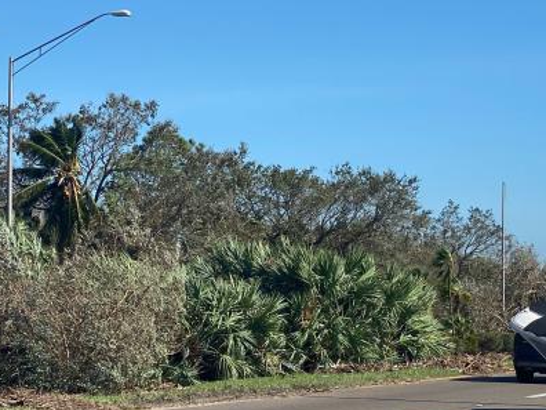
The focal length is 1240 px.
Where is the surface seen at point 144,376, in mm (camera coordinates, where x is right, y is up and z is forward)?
(-2326, -3087, 22377)

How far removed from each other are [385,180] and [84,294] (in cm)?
3165

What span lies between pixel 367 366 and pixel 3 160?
2857 cm

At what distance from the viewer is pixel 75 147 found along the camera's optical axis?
162ft

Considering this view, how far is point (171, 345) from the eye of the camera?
77.7 feet

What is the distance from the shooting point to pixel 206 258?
98.0ft

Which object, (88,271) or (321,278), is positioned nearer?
(88,271)

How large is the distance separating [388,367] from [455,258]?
92.9 feet

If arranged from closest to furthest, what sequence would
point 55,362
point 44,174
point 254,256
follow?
point 55,362, point 254,256, point 44,174

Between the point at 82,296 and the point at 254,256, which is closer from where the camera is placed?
the point at 82,296

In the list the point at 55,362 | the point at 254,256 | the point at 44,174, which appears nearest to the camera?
the point at 55,362

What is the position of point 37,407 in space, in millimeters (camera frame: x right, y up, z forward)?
(-3501, -3026, 18550)

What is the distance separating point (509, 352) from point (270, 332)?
1228 centimetres

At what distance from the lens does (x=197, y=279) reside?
25280 mm

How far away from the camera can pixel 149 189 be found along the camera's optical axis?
168ft

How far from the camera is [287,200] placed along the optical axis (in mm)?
52543

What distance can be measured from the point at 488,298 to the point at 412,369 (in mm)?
8113

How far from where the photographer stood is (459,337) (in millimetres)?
35597

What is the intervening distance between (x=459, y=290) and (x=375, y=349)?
809 centimetres

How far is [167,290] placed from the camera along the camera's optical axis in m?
23.2

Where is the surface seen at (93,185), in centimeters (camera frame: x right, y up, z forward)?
(-725, 74, 5105)

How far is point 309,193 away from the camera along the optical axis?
52.3 m
